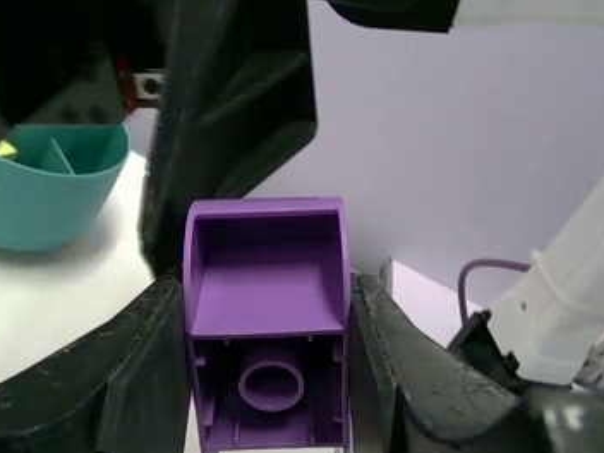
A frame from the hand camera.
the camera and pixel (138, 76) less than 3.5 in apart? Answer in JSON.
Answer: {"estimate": false}
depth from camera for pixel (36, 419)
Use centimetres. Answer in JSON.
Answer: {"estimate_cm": 7.0}
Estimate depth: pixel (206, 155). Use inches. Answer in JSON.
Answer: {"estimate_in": 6.3}
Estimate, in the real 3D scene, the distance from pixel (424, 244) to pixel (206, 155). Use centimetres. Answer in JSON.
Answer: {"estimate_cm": 66.7}
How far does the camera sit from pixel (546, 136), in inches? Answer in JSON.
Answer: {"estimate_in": 28.4}
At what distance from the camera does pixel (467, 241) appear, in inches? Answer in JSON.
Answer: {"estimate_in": 31.4}
